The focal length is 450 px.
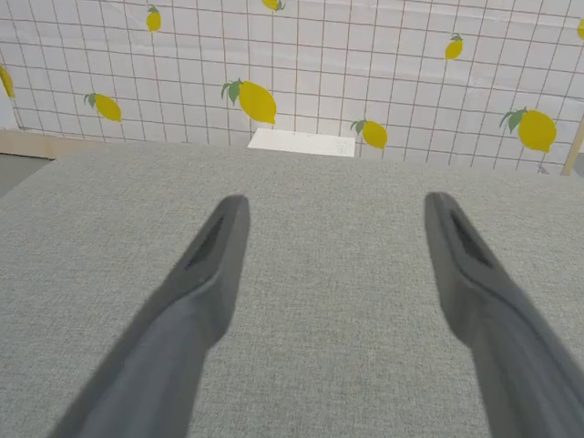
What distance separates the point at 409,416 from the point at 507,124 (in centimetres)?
83.0

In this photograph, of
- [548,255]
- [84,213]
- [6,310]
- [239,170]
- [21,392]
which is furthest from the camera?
[239,170]

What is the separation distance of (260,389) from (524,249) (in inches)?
8.47

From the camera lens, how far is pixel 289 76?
35.48 inches

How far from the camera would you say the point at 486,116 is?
2.900 feet

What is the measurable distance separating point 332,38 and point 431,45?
194mm

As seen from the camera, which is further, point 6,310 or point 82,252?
point 82,252

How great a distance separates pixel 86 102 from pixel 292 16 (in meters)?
0.525

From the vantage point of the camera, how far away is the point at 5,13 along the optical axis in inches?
35.97

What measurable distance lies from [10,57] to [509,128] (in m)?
1.101

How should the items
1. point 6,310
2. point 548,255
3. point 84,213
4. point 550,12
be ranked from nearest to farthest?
1. point 6,310
2. point 548,255
3. point 84,213
4. point 550,12

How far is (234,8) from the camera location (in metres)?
0.835

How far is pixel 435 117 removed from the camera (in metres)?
0.904

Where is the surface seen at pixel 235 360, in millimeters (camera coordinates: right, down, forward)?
(-30, 75, 248)

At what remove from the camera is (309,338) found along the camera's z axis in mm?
258

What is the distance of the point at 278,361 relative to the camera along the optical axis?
247mm

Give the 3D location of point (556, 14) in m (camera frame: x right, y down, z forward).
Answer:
(0.488, -0.378, 0.750)

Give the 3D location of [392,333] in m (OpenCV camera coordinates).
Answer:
(0.058, 0.066, 0.260)

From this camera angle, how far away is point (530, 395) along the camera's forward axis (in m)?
0.063

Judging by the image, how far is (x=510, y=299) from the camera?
76 millimetres

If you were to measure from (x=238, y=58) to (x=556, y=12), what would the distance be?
0.618m

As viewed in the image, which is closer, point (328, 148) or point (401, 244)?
point (401, 244)

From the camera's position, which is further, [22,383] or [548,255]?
[548,255]
